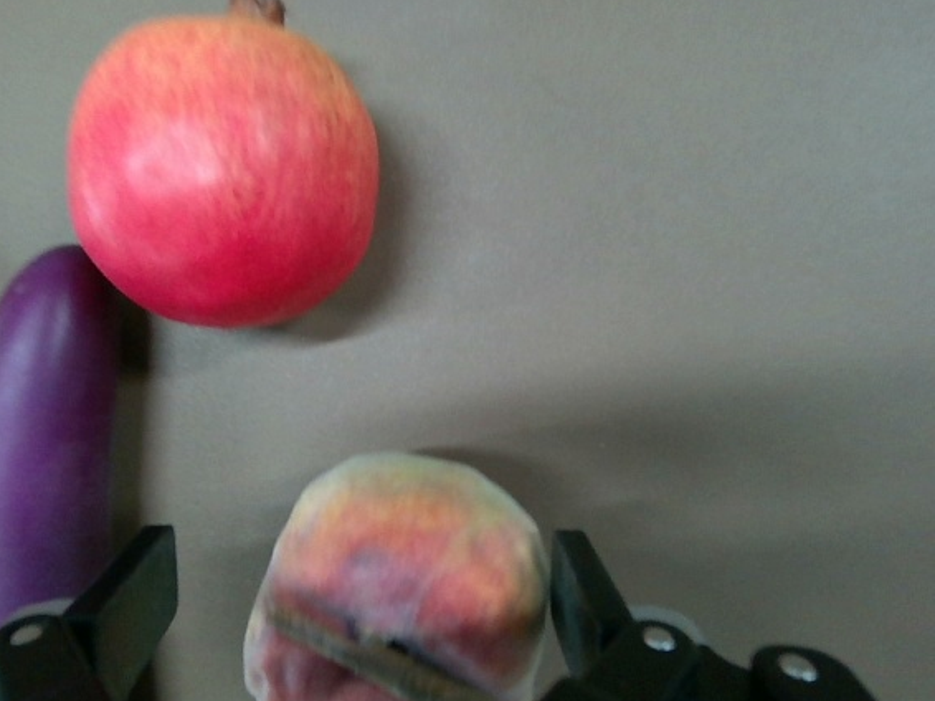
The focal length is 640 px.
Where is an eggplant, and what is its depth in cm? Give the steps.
Location: (30, 500)
Edge pixels: (27, 604), (40, 256)
Size in pixels = √((40 - 27)² + (604 - 256)²) = 348 px
Actual size ≈ 9.5 cm
Depth = focal length × actual size / size in pixels = 640 × 9.5 / 348 = 17.5 cm
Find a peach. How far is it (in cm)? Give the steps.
Location: (403, 549)
Edge pixels: (265, 579), (545, 579)
Size in pixels = 545 - 265 = 280 px
Actual size ≈ 6.3 cm
Depth = focal length × actual size / size in pixels = 640 × 6.3 / 280 = 14.4 cm
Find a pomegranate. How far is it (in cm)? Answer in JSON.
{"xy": [225, 136], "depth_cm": 13.3}
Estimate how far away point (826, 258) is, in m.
0.184
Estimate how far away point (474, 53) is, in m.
0.198
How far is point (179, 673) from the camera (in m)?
0.200
